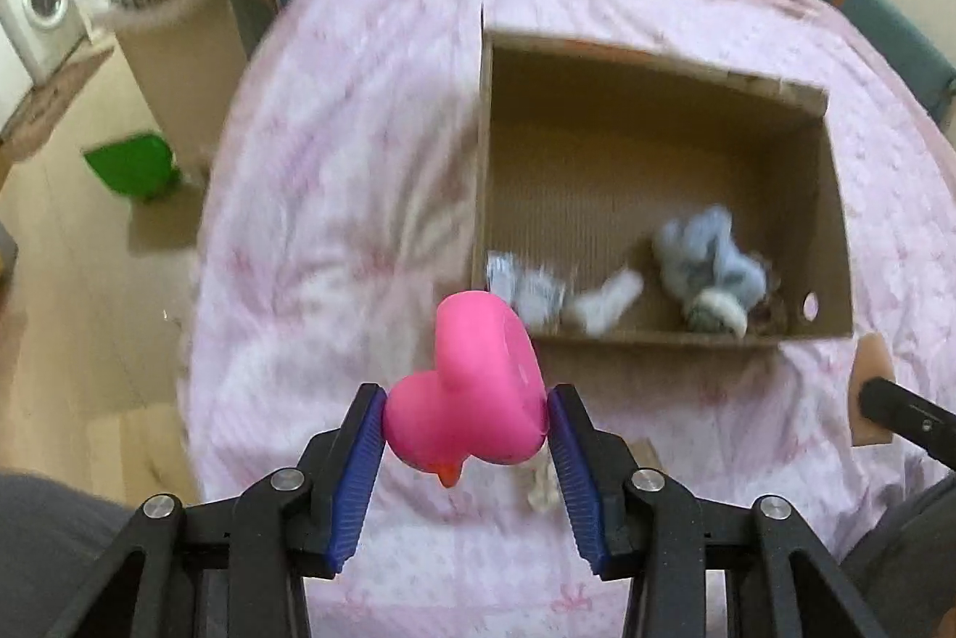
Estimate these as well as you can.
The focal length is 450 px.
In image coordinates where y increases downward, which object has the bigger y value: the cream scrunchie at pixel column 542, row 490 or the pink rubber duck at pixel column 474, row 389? The cream scrunchie
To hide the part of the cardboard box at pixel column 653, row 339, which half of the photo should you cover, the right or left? Right
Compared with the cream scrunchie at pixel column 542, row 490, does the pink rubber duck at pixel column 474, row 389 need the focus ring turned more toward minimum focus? Yes
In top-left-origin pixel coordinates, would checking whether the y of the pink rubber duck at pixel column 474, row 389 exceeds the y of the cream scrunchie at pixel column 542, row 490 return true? No
